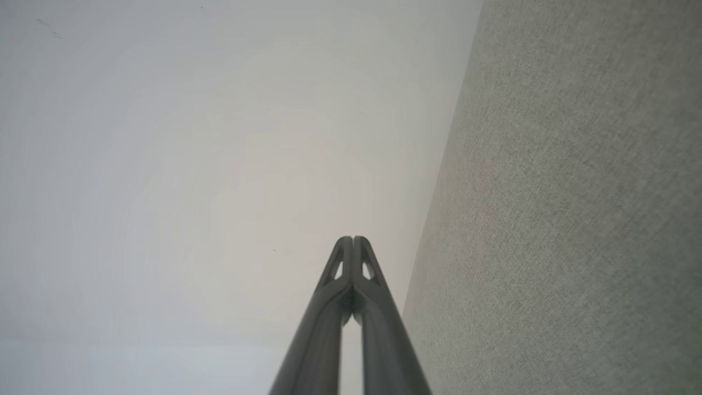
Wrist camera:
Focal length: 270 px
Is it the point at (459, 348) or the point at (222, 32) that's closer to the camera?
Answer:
The point at (459, 348).
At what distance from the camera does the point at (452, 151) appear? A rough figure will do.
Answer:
Roughly 32 centimeters.
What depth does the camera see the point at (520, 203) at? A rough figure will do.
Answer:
Roughly 18 centimeters.
